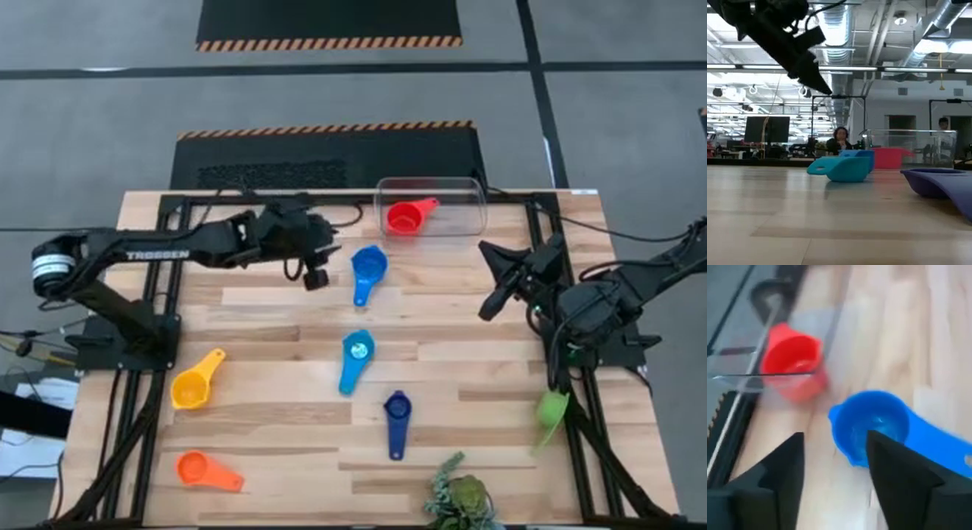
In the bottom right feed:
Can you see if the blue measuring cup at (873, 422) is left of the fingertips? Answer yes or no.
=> No
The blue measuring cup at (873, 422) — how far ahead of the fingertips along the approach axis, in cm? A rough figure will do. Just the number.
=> 16
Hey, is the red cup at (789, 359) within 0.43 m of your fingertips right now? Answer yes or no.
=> Yes
